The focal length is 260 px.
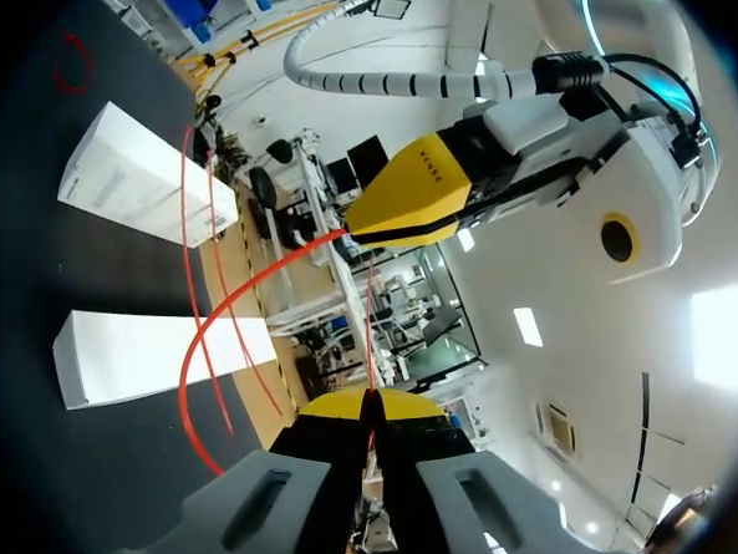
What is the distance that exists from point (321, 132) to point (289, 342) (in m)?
2.529

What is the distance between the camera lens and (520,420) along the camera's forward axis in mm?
3599

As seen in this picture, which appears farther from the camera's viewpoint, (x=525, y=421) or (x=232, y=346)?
(x=525, y=421)

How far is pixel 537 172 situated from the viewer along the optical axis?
0.093 metres

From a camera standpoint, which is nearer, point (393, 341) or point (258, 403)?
point (258, 403)

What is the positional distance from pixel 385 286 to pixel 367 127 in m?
2.222

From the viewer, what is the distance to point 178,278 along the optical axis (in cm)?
32.7

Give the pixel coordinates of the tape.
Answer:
(202, 334)

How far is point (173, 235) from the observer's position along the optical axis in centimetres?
32.0

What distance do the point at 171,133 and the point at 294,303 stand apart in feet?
7.001

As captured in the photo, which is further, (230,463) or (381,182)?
(230,463)

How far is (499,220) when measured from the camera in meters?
3.094

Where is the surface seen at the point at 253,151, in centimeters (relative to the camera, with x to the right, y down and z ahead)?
(-139.8, -150.7, 268.4)

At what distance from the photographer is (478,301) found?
486.8 cm

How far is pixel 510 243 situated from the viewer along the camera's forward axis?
9.866ft

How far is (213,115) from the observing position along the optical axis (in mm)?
1765

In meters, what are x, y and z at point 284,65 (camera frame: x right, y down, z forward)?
(-0.049, -0.121, 0.108)

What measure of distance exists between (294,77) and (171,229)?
0.328 meters
